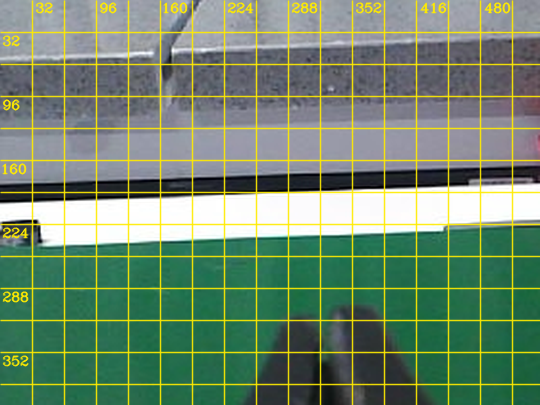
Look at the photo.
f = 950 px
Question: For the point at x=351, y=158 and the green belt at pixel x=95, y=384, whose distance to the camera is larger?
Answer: the point at x=351, y=158

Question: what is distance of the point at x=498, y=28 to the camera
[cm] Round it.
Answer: about 53cm

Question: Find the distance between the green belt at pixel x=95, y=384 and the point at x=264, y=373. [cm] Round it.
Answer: about 23cm

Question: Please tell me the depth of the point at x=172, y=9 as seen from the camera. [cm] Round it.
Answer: about 61cm

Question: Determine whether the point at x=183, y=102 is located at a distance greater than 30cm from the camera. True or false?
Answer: true

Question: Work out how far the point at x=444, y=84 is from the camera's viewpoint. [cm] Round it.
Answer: about 53cm

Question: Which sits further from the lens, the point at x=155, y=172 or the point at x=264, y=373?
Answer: the point at x=155, y=172

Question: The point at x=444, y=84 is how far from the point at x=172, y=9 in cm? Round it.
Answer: about 19cm

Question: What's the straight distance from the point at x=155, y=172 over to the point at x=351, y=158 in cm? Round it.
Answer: about 12cm

